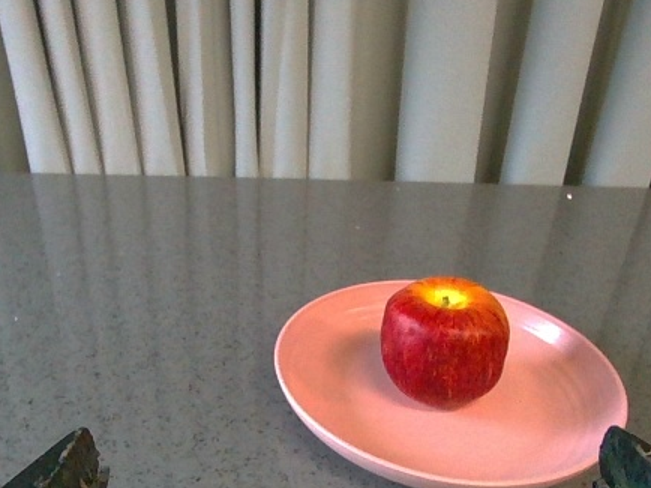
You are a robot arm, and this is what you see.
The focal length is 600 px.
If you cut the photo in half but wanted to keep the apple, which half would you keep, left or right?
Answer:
right
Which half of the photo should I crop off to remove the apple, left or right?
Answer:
right
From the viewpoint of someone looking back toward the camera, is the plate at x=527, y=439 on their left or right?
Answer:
left
